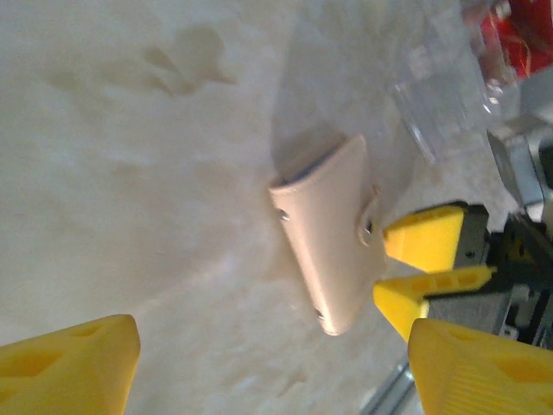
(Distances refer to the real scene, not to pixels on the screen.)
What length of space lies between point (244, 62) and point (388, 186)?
161 mm

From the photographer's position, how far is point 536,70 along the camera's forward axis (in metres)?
0.288

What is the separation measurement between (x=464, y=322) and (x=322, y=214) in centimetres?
8.8

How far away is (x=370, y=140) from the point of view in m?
0.249

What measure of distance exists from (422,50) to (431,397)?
29.3cm

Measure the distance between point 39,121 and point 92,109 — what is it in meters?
0.017

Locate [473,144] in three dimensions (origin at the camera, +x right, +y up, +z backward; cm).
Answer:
(24.6, 7.9, -40.8)

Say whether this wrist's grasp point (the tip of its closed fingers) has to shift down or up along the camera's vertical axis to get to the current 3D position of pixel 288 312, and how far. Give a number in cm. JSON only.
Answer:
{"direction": "down", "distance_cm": 2.7}

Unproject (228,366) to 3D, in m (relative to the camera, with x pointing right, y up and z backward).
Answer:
(-0.022, -0.081, -0.177)

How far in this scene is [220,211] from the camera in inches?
6.49

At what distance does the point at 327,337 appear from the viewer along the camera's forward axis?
0.773 feet

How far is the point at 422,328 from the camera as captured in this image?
8.8 cm

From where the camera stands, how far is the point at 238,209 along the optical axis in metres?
0.172

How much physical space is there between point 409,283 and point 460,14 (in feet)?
0.703

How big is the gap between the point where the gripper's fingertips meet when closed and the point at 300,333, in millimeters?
130

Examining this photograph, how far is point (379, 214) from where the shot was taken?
0.883 ft

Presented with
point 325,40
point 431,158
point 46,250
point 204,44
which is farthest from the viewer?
point 431,158

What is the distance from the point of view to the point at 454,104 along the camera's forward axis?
350 mm

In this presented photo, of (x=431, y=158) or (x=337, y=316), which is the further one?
(x=431, y=158)

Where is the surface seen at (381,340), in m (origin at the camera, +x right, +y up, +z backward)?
(0.096, -0.112, -0.292)

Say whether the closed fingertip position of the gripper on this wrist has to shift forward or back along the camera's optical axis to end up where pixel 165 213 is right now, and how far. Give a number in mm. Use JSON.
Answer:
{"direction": "forward", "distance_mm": 51}

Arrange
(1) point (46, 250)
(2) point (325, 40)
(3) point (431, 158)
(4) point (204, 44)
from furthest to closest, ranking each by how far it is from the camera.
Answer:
(3) point (431, 158) > (2) point (325, 40) > (4) point (204, 44) > (1) point (46, 250)

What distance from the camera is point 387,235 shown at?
0.842ft

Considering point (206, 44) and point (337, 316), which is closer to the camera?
point (206, 44)

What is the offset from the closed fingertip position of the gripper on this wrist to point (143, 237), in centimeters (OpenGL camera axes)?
(-5.3, 2.3, -4.6)

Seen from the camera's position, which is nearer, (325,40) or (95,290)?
(95,290)

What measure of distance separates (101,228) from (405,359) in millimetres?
316
